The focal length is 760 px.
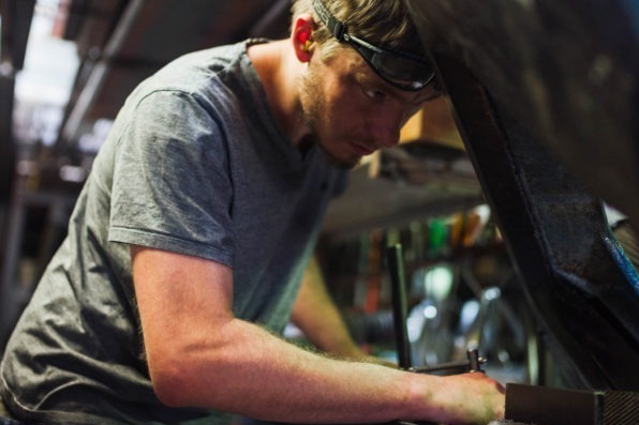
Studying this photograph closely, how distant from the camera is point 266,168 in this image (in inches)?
50.9

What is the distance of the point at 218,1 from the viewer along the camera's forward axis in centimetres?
305

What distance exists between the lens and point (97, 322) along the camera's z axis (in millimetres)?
1229

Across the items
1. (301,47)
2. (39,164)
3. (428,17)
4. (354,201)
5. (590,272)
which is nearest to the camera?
(428,17)

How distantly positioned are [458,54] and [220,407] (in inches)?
21.5

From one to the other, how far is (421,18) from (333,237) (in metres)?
3.80

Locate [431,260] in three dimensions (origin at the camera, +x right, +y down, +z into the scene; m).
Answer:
(0.51, 0.22, 3.53)

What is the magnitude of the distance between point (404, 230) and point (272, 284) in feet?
8.66

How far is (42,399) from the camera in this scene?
48.2 inches

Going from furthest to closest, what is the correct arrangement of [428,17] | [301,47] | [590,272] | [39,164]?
1. [39,164]
2. [301,47]
3. [590,272]
4. [428,17]

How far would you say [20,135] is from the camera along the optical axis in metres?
6.60

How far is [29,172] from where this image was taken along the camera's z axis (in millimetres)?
7302

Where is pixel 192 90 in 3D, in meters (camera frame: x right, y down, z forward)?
(-0.19, -0.18, 1.13)

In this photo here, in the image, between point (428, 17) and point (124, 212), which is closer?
point (428, 17)

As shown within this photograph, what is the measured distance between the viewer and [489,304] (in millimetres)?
3203

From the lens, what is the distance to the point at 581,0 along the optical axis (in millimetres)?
552

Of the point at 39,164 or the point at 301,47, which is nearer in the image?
the point at 301,47

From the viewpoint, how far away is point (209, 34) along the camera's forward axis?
3.37 metres

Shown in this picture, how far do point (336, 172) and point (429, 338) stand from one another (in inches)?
87.3

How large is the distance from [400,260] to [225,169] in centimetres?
35

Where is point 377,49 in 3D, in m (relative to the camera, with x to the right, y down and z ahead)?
(0.09, -0.24, 1.11)

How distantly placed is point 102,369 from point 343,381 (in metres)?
0.43

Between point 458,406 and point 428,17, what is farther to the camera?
point 458,406
